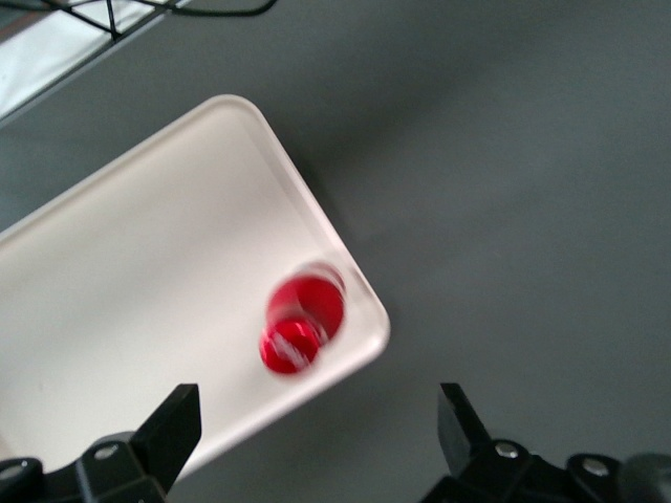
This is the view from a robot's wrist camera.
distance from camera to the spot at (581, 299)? It's about 365 mm away.
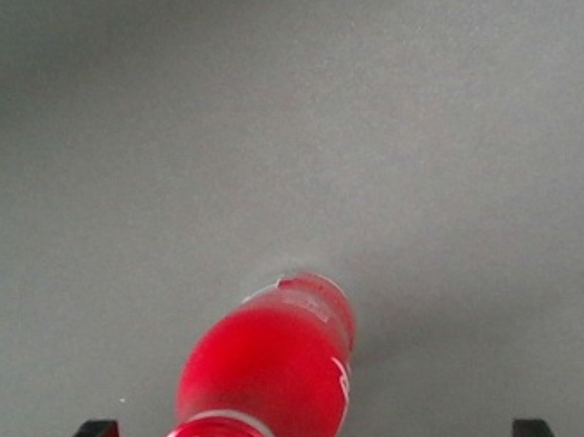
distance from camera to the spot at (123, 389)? It's about 317 mm away.
